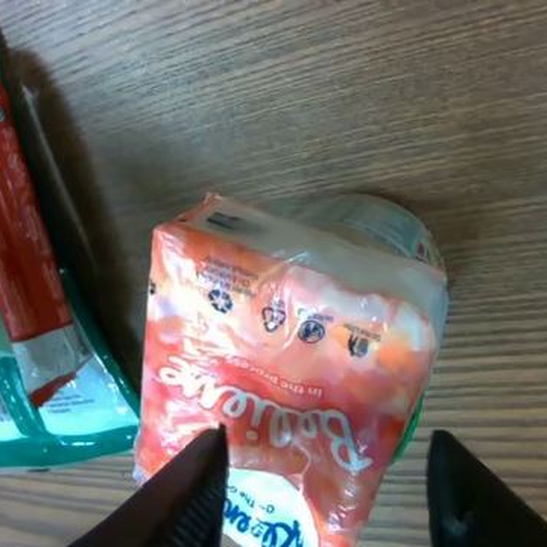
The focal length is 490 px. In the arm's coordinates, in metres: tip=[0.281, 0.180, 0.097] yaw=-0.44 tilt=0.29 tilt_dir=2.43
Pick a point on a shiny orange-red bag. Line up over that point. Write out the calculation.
Shiny orange-red bag: at (286, 365)
Spot straight below the gripper: (325, 453)
Error right in the picture ≈ -0.006 m
Error up in the picture ≈ 0.022 m
Picture right, in the arm's axes = (cos(yaw), sin(yaw)) = (cos(-0.44), sin(-0.44)) = (0.905, -0.426)
Picture up, in the arm's axes = (-sin(yaw), cos(yaw)) = (0.426, 0.905)
Move = error right · picture right + error up · picture up = -0.006 · (0.905, -0.426) + 0.022 · (0.426, 0.905) = (0.004, 0.022) m
New position = tip + move = (0.281, 0.180) + (0.004, 0.022) = (0.285, 0.202) m
Length of the move = √(0.004² + 0.022²) = 0.022 m
Lined up to begin with (within 0.02 m)? 0.022 ≥ 0.02, so no
